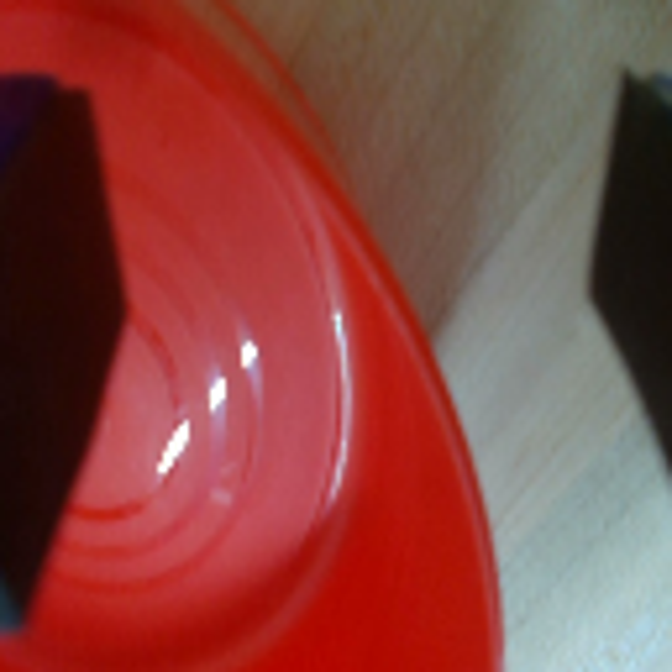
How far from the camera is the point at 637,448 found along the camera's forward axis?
10.1cm

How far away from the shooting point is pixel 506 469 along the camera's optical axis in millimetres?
102

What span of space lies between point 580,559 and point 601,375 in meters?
0.026

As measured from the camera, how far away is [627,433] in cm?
10.0

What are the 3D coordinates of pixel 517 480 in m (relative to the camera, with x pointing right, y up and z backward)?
(0.028, -0.017, -0.103)

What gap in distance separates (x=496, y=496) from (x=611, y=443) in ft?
0.061

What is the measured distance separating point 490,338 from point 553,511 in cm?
2.8

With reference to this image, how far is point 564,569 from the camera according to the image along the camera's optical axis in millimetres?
110

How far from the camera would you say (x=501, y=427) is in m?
0.099

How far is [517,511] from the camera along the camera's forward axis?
0.105 metres

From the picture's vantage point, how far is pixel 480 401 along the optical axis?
0.318ft

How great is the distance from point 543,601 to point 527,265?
0.049 meters

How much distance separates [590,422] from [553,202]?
29 millimetres

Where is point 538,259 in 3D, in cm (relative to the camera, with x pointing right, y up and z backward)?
(2.7, 0.8, -8.8)

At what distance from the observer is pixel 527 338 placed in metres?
0.093

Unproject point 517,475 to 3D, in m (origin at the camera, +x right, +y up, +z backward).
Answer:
(0.028, -0.017, -0.102)

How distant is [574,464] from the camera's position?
10.2 centimetres
